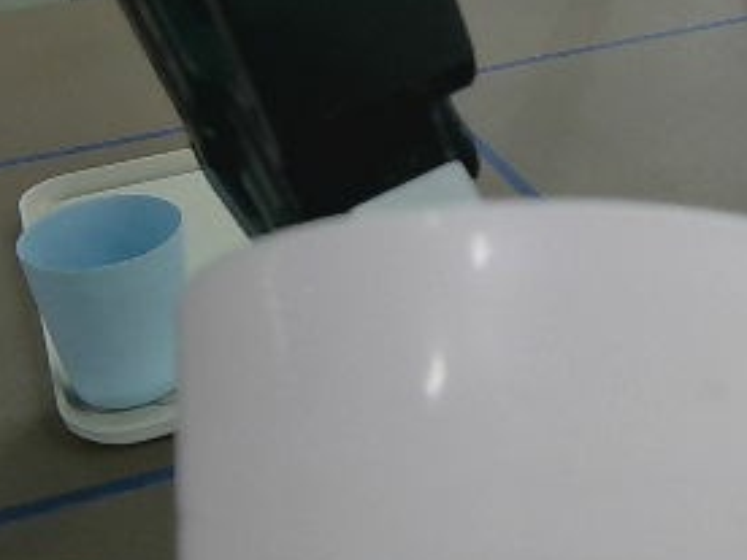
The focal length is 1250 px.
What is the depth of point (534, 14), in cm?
110.6
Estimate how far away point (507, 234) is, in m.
0.124
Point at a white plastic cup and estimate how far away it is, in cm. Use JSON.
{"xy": [548, 477], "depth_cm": 12.1}
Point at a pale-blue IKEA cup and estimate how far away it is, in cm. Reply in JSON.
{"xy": [128, 271], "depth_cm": 57.0}
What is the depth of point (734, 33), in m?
1.019
